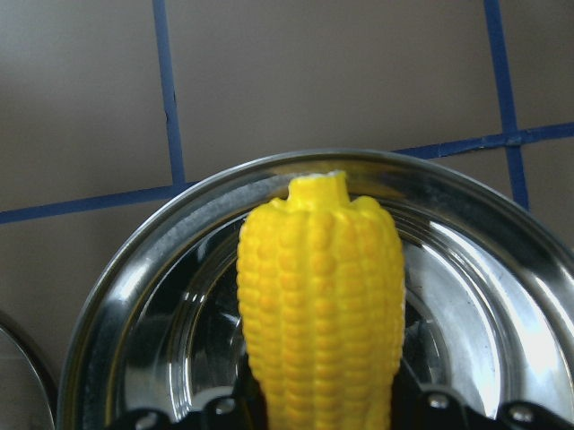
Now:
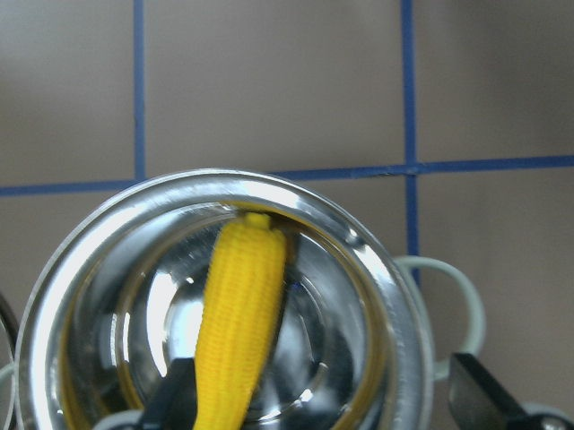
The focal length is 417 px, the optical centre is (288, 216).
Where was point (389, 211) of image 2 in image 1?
hidden
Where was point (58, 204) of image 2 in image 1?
[85, 224]
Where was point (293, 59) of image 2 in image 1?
[350, 20]
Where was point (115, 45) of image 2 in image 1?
[134, 29]
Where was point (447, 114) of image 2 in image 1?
[550, 65]
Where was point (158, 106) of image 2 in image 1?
[192, 95]
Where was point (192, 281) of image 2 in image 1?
hidden
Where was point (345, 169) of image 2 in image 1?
[429, 147]
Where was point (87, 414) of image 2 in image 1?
out of view
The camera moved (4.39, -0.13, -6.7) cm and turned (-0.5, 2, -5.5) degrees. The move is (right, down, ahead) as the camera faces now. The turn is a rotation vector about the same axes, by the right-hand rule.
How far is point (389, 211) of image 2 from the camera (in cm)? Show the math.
Match in image 1: hidden, so can't triangulate
Depth by eye: about 36.2 cm
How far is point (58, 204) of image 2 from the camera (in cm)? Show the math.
Match in image 1: (85, 224)
Lens distortion: small
With the camera's turn undone = (85, 224) rotated by (0.5, -2, 5.5) degrees = (67, 200)
Shift in x = 67 - 58 = 9 px, too small to triangulate
Depth by eye: about 38.7 cm
